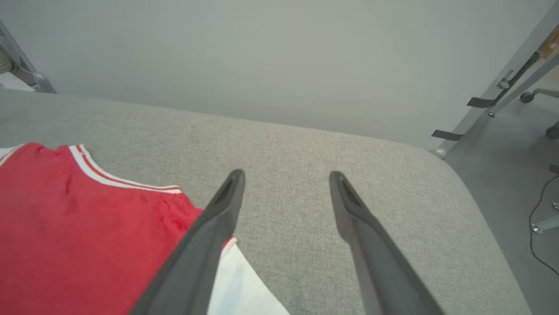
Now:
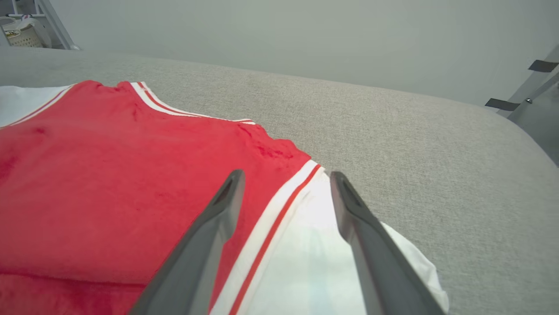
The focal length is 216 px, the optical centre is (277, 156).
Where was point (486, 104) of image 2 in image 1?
[432, 135]
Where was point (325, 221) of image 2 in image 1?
[223, 296]
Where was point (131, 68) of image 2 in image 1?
[78, 120]
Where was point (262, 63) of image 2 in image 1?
[222, 94]
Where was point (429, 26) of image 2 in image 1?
[372, 69]
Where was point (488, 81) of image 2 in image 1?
[431, 116]
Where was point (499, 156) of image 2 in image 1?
[411, 211]
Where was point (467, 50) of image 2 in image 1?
[409, 90]
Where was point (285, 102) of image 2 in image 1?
[219, 159]
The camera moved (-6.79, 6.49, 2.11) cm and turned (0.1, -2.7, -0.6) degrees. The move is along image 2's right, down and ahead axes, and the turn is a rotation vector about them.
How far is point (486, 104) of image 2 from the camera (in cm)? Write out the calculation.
Same point in image 1: (432, 135)
Lens distortion: too large to triangulate
Depth ≈ 41.5 cm
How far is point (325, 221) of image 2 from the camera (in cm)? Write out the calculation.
Same point in image 1: (223, 296)
Lens distortion: small
With the camera's turn undone = (223, 296) rotated by (-0.1, 2.7, 0.6) degrees = (232, 295)
Parallax in x = 232 - 325 = -93 px
Pixels from centre = 232 - 277 = -45 px
Depth = (focal length * move right - pixels from centre * move ahead) / parallax = (216 * (-6.79) - (-45) * 2.11) / (-93) = (-1466.64 - (-94.95)) / (-93) = -1371.69 / (-93) = 14.7 cm
